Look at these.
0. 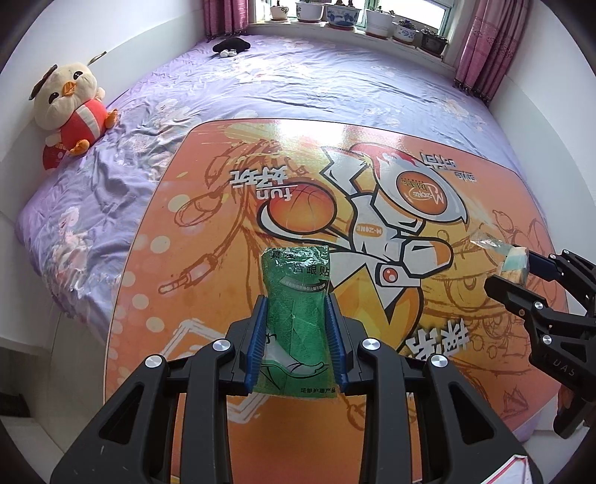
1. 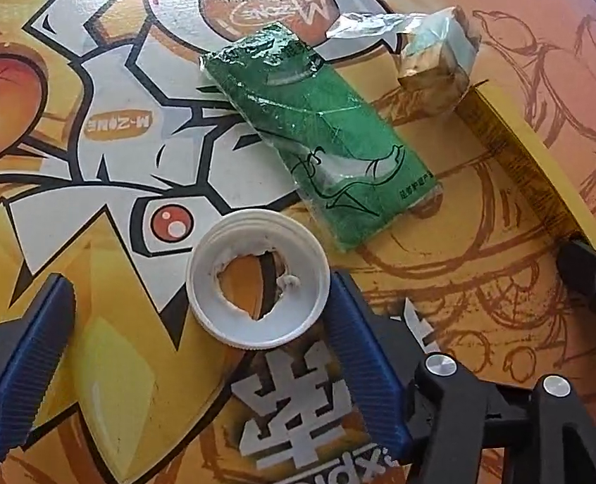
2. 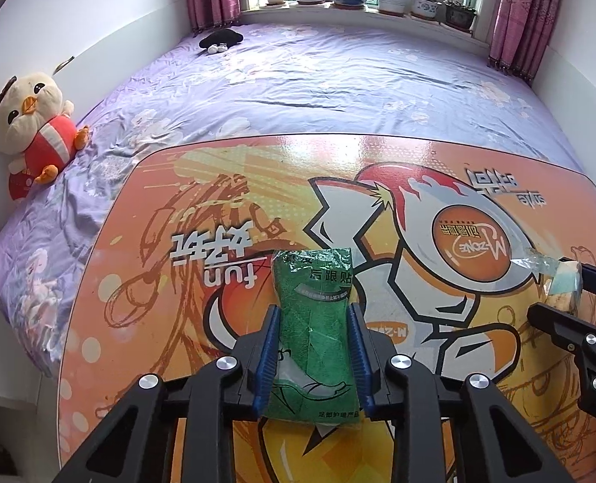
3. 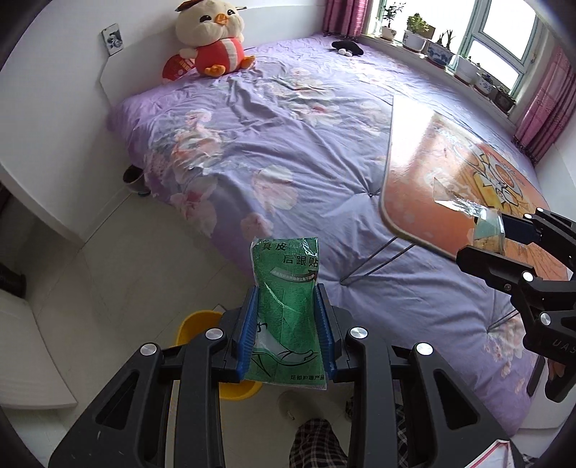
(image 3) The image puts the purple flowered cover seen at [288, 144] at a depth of 585 millimeters.
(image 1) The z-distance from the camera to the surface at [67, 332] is 107 millimeters.
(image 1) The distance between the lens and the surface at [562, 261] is 151 millimeters.
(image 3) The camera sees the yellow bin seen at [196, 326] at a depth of 507 millimeters.
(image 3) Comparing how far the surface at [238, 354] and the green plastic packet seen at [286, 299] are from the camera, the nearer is the surface at [238, 354].
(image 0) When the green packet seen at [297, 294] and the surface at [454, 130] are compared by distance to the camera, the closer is the green packet seen at [297, 294].
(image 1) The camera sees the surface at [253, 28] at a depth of 164 millimeters.
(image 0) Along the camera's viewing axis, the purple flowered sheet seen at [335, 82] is 829 millimeters out.
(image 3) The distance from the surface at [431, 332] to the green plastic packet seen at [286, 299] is 423 millimeters.
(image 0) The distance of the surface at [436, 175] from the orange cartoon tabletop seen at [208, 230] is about 256 millimeters.
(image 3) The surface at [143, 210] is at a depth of 1040 millimeters.
